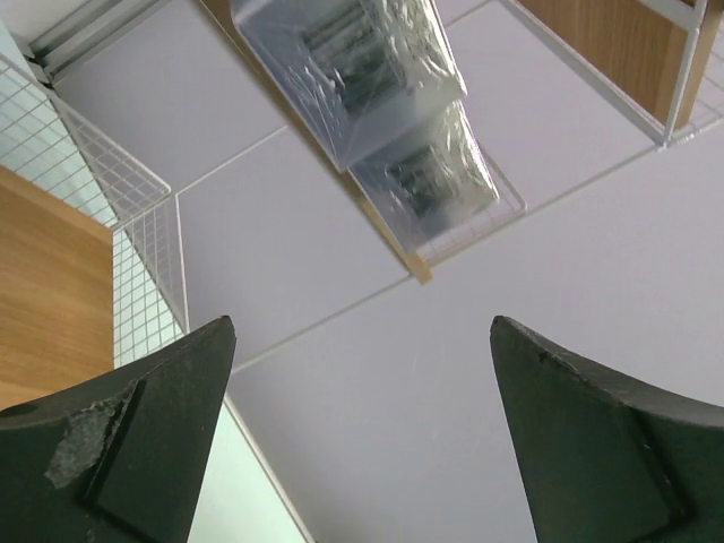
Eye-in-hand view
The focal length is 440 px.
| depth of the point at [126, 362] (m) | 0.349 |
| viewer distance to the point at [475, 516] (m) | 0.526 |
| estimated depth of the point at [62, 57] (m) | 0.476 |
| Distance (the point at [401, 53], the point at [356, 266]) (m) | 0.403 |
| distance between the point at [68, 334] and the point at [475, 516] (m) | 0.475 |
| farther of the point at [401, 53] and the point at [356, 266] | point at [356, 266] |
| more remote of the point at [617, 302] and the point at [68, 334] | point at [617, 302] |
